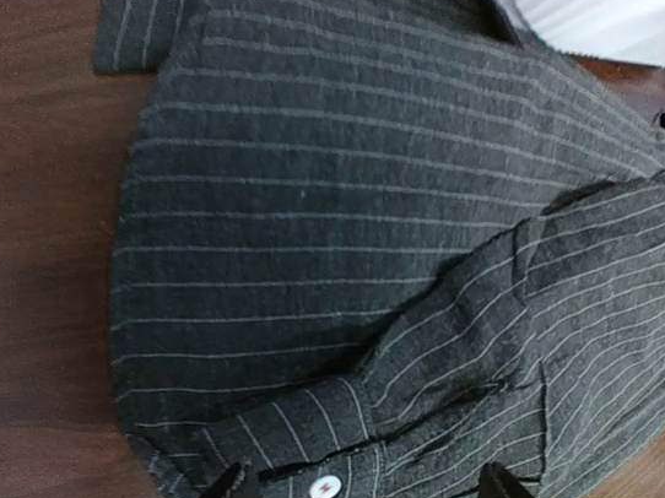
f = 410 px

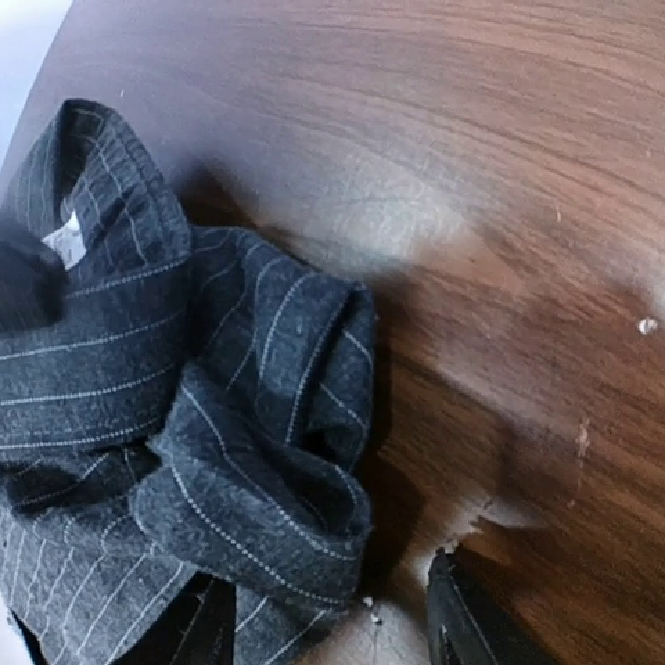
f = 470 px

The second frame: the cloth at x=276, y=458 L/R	left
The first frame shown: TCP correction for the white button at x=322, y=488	left 1.6cm and down 4.1cm
